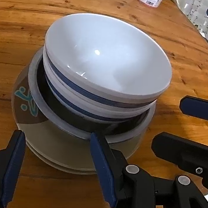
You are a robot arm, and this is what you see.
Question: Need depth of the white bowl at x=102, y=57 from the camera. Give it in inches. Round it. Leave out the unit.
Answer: 7

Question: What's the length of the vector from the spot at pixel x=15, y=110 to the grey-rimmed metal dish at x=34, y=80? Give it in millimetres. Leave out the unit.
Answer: 37

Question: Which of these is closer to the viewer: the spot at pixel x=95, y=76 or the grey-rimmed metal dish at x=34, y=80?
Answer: grey-rimmed metal dish at x=34, y=80

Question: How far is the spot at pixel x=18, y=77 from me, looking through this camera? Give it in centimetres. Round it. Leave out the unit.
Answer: 17

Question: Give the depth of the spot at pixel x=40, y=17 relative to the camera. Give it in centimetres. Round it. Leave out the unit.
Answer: 29

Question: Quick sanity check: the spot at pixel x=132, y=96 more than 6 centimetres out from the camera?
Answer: Yes

